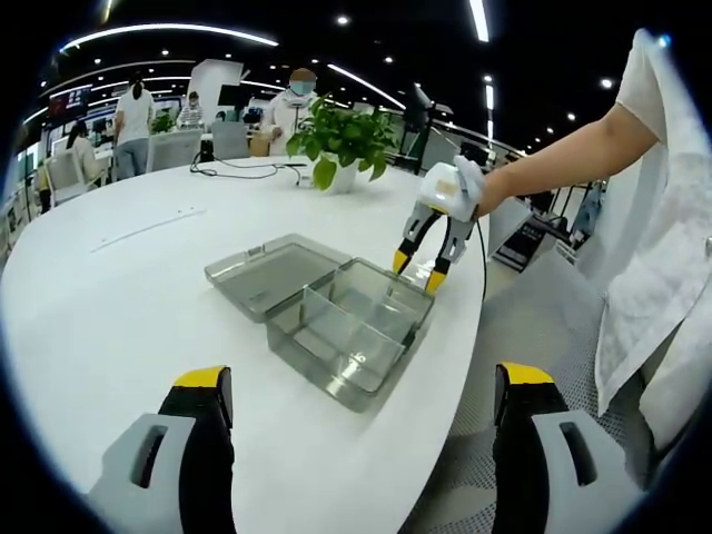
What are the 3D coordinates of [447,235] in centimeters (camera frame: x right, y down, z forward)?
(12.2, -4.3, 31.3)

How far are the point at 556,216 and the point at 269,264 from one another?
3.533 meters

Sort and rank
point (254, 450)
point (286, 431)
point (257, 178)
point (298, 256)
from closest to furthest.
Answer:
point (254, 450), point (286, 431), point (298, 256), point (257, 178)

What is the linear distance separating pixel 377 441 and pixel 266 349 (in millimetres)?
134

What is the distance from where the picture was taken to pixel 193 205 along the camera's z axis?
43.4cm

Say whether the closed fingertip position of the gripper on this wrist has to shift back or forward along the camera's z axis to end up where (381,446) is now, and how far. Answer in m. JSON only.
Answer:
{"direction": "forward", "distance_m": 0.033}

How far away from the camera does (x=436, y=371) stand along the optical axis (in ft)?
0.752

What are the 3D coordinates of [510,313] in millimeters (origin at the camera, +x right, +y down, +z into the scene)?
(218, 69, 288)

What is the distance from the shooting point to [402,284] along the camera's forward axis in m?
0.285

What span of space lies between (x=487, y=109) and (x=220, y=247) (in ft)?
17.500

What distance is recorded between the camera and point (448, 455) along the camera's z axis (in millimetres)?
151

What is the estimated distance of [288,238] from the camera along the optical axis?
0.342m

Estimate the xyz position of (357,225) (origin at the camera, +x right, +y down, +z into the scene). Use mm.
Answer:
(-7, -91, 524)

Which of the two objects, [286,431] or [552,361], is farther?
[552,361]

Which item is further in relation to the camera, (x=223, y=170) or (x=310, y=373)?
(x=223, y=170)

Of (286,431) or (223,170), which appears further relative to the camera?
(223,170)

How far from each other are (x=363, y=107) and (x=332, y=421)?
19.645 ft

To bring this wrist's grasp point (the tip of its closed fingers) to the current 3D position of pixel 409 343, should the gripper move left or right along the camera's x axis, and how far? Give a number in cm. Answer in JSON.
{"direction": "right", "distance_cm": 4.2}

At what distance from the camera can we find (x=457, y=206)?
242 millimetres

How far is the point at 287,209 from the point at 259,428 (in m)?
0.469

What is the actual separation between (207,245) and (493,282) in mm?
2278

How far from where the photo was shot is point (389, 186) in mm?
1041

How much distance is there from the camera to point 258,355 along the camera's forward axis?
0.646 ft

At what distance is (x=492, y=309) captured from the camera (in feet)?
1.104

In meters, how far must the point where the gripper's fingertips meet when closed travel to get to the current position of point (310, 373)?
0.100

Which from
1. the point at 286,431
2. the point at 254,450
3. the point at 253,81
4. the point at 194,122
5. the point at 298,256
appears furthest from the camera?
the point at 253,81

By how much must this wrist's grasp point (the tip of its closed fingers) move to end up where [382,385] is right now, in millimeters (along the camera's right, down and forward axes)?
(12, 30, 41)
